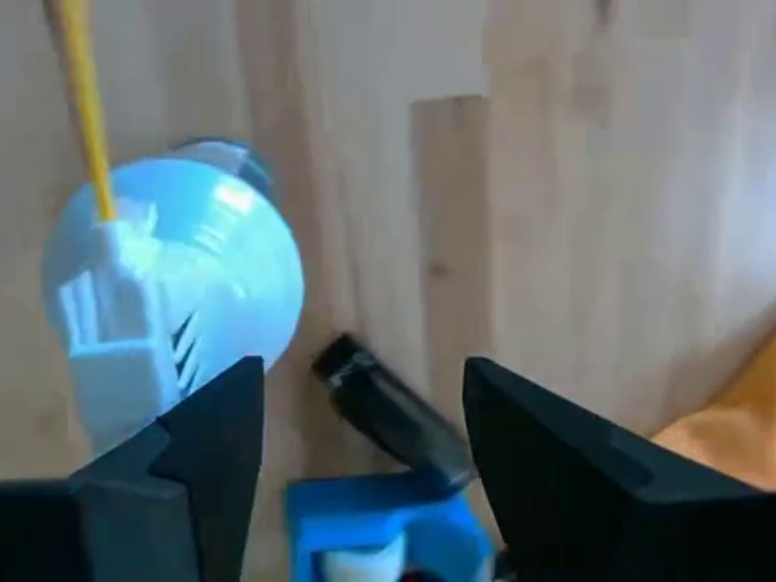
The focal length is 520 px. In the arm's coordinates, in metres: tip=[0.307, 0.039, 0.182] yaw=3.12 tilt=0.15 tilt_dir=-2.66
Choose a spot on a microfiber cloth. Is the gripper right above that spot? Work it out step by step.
Microfiber cloth: pixel (767, 434)
Spot straight below the gripper: (301, 224)
Gap right in the image: about 0.314 m
Gap up in the image: about -0.143 m
Image right, in the arm's axes = (cos(yaw), sin(yaw)) = (cos(3.12), sin(3.12)) = (-1.000, 0.022)
Image up, in the arm's axes = (-sin(yaw), cos(yaw)) = (-0.022, -1.000)
Move = gap right * image right + gap up * image up = 0.314 * (-1.000, 0.022) + (-0.143) * (-0.022, -1.000) = (-0.311, 0.150) m
Target = tip + move = (0.307, 0.039) + (-0.311, 0.150) = (-0.004, 0.189) m
Distance to move = sqrt((-0.311)^2 + 0.150^2) = 0.345 m
Lined up (within 0.02 m)? 0.345 >= 0.02, so no
